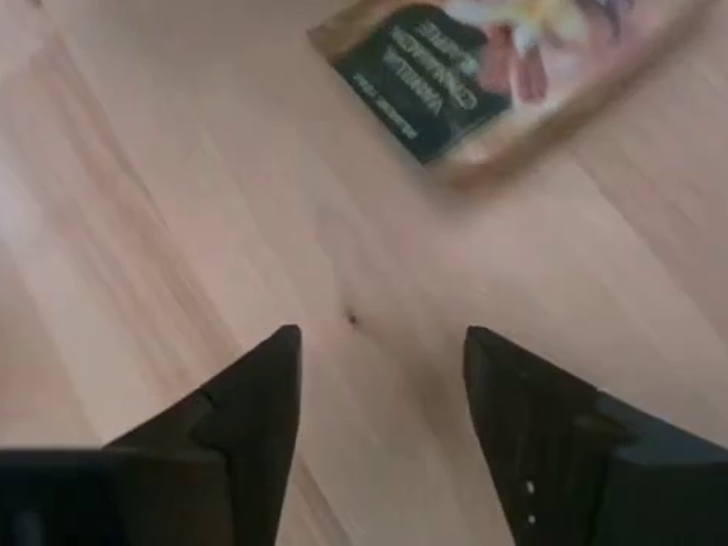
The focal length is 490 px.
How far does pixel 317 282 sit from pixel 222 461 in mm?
76

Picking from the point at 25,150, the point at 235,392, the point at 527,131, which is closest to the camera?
the point at 235,392

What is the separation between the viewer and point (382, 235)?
0.12 metres

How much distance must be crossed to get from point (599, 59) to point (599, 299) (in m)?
0.06

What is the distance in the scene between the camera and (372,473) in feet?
0.39

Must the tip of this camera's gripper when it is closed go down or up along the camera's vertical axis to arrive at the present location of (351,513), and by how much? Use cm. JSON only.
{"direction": "down", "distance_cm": 3.9}

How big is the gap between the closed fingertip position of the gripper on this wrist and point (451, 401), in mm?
20

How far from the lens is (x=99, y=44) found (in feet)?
0.48

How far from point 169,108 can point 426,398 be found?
10.8 cm

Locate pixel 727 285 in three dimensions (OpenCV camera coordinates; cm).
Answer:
(8.0, 0.3, 11.1)

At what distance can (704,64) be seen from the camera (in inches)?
4.63

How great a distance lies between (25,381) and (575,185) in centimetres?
15.8

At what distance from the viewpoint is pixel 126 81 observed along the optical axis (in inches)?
5.68

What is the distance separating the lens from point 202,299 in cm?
13.1

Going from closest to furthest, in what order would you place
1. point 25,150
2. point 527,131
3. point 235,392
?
point 235,392, point 527,131, point 25,150

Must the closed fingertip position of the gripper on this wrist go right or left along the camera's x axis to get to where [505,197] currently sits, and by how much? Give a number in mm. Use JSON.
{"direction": "right", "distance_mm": 28}

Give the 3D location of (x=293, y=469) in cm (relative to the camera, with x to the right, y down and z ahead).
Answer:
(-1.8, 4.9, 12.1)

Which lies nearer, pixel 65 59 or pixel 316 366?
pixel 316 366

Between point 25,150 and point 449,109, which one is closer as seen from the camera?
point 449,109

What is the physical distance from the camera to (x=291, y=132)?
0.13m

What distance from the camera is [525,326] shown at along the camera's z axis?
0.382 ft

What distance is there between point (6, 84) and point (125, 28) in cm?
4.4

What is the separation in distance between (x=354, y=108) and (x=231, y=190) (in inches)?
1.57

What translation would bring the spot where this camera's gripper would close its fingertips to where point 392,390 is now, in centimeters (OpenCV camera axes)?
(0.1, 1.0, 1.0)

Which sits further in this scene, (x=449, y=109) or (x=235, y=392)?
(x=449, y=109)

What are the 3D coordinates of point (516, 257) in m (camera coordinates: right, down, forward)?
(0.036, -0.004, 0.119)

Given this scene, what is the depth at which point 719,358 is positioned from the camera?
0.11 meters
